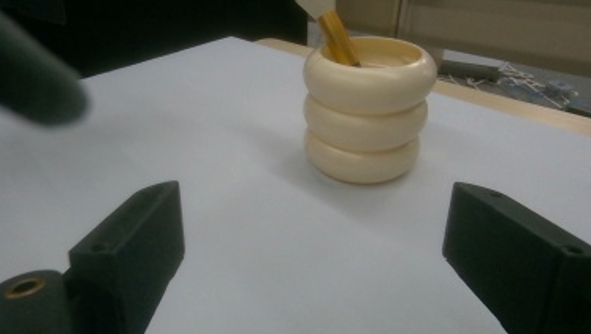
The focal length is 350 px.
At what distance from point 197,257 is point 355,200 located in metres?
0.131

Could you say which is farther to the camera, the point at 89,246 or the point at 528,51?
the point at 528,51

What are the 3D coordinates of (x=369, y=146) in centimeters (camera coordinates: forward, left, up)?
(26.8, -5.7, 1.6)

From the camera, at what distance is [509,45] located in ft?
4.416

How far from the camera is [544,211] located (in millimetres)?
268

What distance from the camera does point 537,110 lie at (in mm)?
453

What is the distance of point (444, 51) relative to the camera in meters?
1.878

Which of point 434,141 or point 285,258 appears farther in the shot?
point 434,141

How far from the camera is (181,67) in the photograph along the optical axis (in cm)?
54.8

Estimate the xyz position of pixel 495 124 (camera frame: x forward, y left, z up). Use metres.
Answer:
(0.377, -0.213, 0.046)

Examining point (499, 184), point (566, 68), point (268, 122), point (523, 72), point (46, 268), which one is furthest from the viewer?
point (523, 72)

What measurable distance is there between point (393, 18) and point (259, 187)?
1431mm

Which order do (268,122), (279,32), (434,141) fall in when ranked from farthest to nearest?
(279,32), (268,122), (434,141)

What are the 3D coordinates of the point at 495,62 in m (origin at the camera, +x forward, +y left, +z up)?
(1.957, -1.104, 0.579)

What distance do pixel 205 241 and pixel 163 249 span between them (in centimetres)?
17.0

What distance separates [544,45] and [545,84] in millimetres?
900

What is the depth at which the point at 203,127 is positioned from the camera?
385mm

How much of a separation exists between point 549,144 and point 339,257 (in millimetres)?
256

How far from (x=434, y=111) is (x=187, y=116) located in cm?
29.0

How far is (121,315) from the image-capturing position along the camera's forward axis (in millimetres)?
65

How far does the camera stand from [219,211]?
274 millimetres

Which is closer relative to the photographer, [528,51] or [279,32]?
[279,32]

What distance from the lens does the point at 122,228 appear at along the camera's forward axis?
7.1cm
